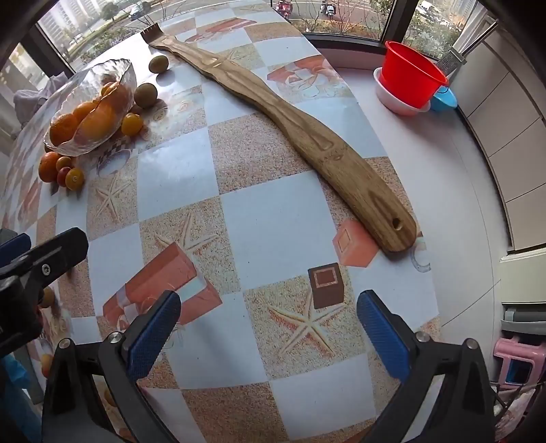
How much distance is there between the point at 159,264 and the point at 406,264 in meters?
0.166

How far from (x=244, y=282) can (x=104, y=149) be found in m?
0.189

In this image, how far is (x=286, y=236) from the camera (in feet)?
0.416

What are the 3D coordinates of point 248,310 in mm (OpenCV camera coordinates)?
(-11, 46, 117)

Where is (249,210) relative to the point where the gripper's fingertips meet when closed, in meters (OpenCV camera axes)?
(-0.013, -0.050, 0.002)

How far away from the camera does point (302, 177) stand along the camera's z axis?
0.136 metres

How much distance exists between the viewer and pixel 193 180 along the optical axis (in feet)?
0.451

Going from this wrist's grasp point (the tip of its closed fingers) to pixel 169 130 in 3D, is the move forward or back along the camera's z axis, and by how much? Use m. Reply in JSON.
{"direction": "forward", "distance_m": 0.022}

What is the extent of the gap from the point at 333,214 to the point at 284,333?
0.079 meters

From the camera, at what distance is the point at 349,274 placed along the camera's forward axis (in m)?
0.119

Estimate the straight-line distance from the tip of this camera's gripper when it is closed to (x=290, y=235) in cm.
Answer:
3.7

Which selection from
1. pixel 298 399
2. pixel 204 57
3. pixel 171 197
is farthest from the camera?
pixel 204 57

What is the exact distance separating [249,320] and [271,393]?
51mm

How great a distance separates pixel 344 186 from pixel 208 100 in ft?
0.465

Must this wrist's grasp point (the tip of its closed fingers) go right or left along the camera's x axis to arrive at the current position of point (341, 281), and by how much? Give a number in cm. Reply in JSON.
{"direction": "right", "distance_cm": 4.3}

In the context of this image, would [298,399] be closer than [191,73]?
Yes

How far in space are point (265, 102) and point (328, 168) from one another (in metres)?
0.074

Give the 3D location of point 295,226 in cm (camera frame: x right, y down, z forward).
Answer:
(1.7, -0.4, 12.8)

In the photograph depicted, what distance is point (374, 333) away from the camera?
3.28 inches

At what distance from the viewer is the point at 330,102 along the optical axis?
151mm

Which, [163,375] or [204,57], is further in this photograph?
[204,57]

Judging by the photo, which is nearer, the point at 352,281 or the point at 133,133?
the point at 352,281

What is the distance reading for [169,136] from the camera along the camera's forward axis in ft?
0.488

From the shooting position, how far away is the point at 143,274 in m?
0.122

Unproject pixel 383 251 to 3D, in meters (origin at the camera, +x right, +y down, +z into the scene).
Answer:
(0.075, 0.012, 0.121)

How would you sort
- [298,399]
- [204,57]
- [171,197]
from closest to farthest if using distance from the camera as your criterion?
1. [298,399]
2. [171,197]
3. [204,57]

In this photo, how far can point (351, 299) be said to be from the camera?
115 millimetres
